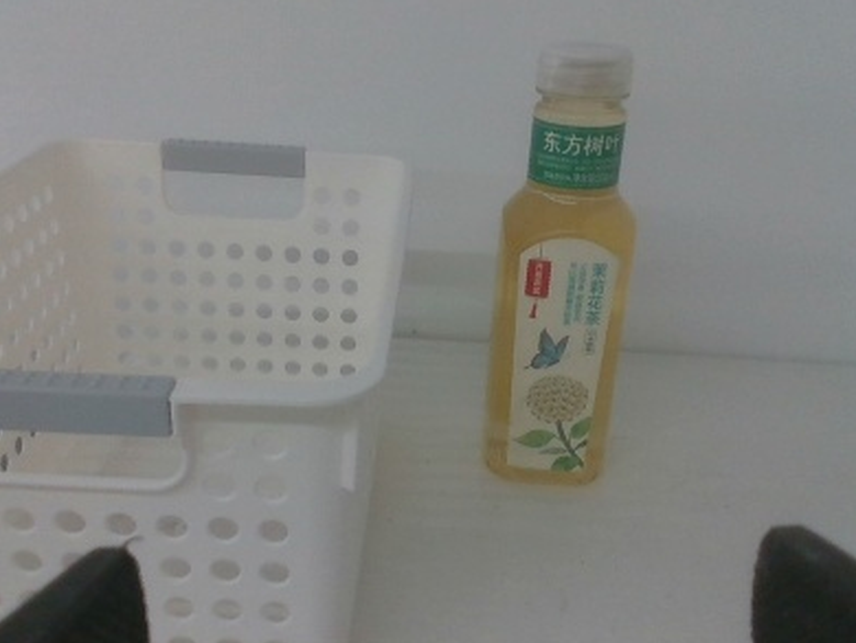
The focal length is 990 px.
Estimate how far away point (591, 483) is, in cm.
49.4
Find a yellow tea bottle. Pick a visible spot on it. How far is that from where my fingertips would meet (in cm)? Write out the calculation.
Where the fingertips would meet: at (461, 597), depth ≈ 11.9 cm
Yellow tea bottle: at (567, 218), depth ≈ 42.0 cm
Ahead = object depth − fingertip depth = 42.0 − 11.9 = 30.1 cm
Right of the fingertips ≈ 5.4 cm
Down from the fingertips ≈ -8.8 cm
Straight-line distance = √(ahead² + right² + down²) = √(30.1² + 5.4² + (-8.8)²) = 31.8 cm
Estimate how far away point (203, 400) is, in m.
0.26
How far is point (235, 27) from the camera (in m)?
0.56
